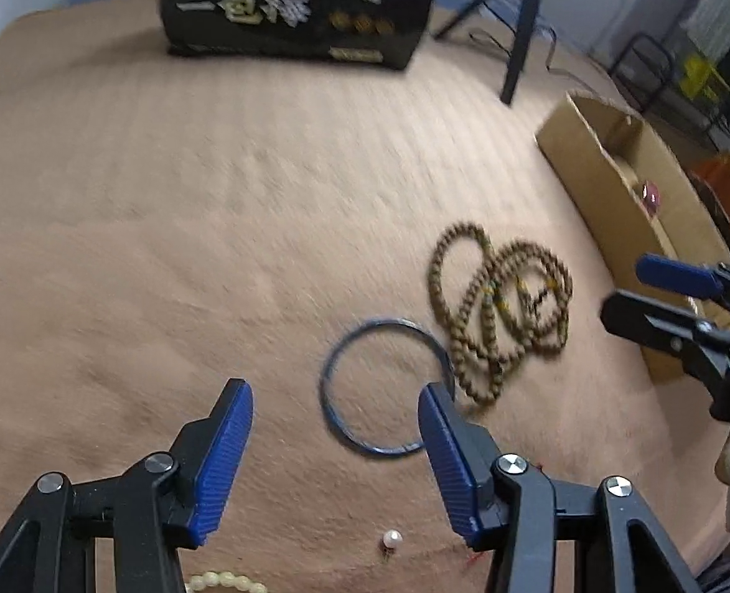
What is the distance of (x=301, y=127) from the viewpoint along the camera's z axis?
252 mm

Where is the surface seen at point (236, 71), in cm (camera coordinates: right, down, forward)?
(-10.4, -18.8, 26.7)

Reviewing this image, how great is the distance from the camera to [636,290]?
245mm

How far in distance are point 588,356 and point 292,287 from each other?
0.200 meters

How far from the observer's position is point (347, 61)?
30.6cm

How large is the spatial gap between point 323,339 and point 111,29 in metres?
0.400

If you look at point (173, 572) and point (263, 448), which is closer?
point (173, 572)

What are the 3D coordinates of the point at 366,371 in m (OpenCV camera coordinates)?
(0.001, 0.038, 0.190)

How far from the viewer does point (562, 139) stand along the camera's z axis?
0.934 feet

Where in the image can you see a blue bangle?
(375,324)

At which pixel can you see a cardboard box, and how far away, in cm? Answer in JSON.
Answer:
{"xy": [612, 173], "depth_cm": 23.8}

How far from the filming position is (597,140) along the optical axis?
244mm

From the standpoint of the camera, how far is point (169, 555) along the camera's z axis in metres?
0.050

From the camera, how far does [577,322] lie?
24.0 cm

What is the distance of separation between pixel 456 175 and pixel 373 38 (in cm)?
15.0

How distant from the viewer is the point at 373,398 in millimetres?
185

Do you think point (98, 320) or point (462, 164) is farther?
point (462, 164)

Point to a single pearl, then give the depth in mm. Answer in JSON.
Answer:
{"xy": [392, 539], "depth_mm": 154}

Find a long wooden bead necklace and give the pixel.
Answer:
[500,303]

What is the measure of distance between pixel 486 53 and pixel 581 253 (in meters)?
0.304

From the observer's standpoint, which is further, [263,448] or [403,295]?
[403,295]
